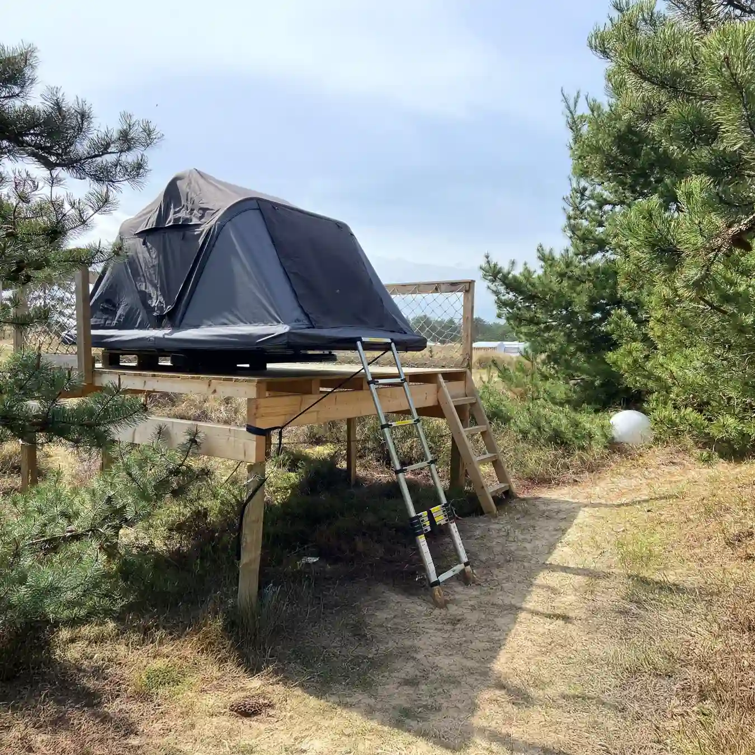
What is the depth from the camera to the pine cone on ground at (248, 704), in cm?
294.3
